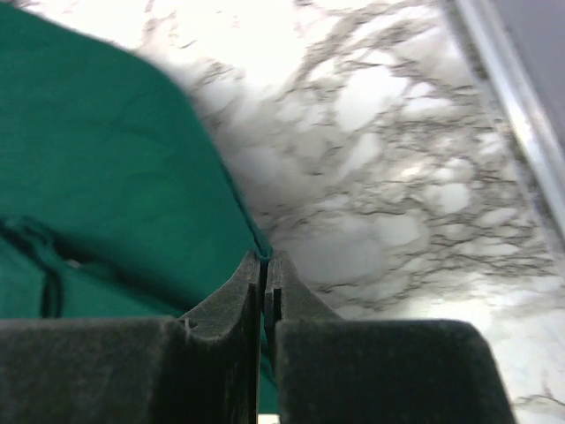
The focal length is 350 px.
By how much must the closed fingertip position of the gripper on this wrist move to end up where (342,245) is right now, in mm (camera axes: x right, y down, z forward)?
(52, 6, 124)

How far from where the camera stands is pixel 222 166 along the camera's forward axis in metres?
0.294

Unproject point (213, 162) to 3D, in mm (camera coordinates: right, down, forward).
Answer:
(-59, -42, 292)

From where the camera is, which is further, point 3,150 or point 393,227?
point 3,150

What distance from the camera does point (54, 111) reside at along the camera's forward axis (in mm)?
363

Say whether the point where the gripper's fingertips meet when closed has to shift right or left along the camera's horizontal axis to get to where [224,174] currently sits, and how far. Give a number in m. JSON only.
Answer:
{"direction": "left", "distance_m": 0.043}

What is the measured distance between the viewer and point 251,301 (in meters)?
0.091

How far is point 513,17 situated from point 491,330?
211 mm

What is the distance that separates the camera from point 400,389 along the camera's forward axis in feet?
0.098

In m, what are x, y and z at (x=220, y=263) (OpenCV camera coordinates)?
(-0.053, 0.041, 0.287)

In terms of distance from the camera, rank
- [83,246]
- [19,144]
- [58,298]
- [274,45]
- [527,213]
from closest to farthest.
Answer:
[527,213], [274,45], [58,298], [83,246], [19,144]

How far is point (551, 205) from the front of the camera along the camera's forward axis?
0.744 feet

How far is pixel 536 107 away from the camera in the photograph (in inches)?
8.92

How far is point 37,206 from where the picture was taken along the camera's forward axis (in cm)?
37.8

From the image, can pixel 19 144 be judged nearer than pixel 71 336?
No

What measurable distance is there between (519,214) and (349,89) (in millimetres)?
148

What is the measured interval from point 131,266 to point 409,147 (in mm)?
266

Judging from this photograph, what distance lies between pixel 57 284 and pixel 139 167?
0.418ft

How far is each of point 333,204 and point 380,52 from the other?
4.64 inches

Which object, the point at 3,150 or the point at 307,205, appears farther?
the point at 3,150

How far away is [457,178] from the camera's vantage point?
0.242 meters

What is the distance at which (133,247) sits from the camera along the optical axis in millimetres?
331

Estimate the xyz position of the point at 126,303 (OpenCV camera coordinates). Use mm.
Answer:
(-131, 75, 288)

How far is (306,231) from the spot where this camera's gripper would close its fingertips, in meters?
0.135

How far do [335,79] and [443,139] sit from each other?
0.300 ft

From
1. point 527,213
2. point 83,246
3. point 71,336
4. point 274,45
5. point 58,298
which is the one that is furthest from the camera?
point 83,246

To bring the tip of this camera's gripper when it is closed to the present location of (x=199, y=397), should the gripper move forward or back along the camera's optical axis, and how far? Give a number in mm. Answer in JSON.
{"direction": "back", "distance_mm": 111}
